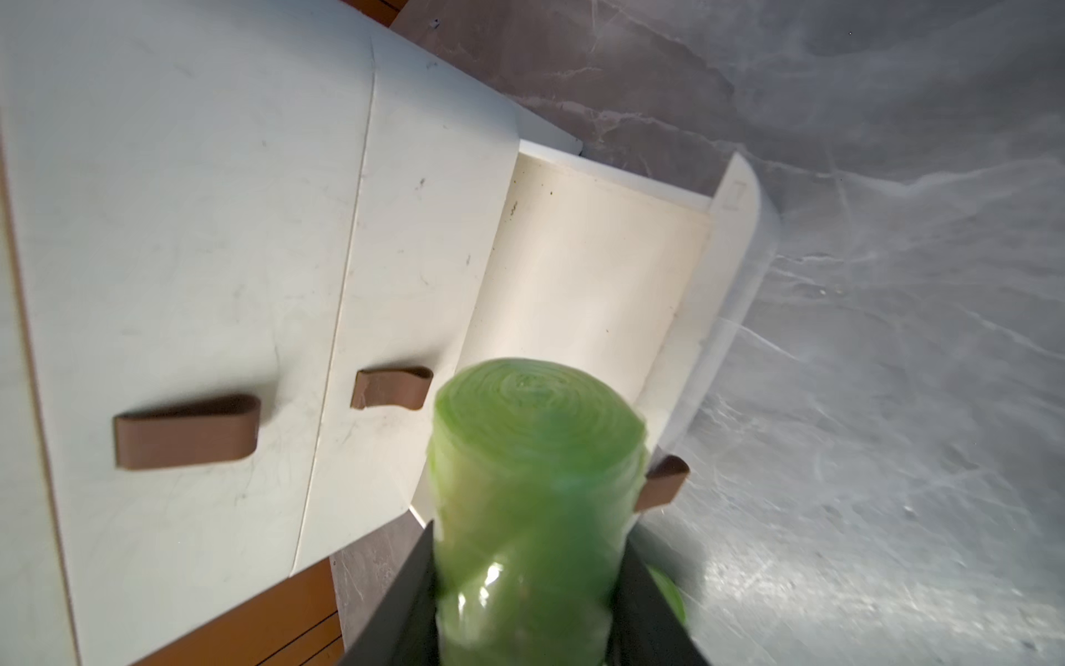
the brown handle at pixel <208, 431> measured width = 2 centimeters
